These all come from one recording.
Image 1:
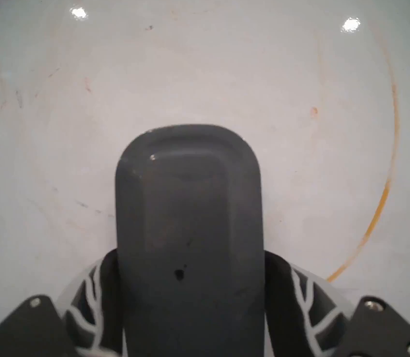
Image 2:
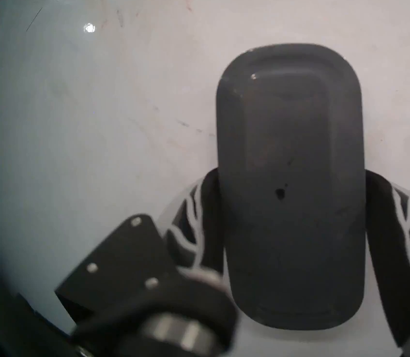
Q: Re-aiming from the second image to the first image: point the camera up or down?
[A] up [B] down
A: A
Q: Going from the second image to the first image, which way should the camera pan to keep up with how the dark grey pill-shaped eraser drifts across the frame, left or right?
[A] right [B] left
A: B
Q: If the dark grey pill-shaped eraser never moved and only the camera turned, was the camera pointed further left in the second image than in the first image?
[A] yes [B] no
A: A
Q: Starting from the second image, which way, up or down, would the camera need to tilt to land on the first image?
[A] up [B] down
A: A
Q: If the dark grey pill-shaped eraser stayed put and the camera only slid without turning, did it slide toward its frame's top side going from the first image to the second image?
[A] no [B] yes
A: A
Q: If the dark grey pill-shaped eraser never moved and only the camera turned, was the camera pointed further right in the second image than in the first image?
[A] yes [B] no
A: B
